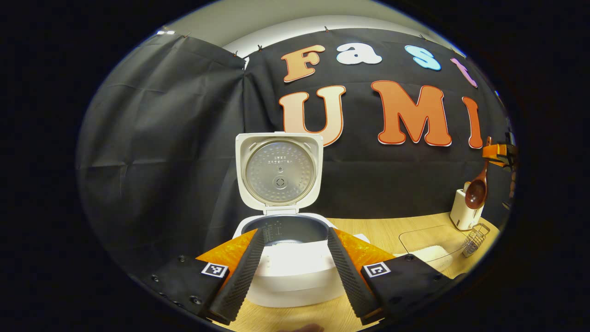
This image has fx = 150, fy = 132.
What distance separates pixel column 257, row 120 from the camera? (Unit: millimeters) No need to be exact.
854
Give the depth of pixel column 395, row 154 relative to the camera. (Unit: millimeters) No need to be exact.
501
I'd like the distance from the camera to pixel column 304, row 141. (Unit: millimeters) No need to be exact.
402
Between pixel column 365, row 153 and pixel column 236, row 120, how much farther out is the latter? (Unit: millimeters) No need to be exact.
276
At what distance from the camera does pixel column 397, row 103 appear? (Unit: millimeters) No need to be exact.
437
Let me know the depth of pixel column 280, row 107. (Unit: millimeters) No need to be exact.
760
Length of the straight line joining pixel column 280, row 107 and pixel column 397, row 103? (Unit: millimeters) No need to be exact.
604
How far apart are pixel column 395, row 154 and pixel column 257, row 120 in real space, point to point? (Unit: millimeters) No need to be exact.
788
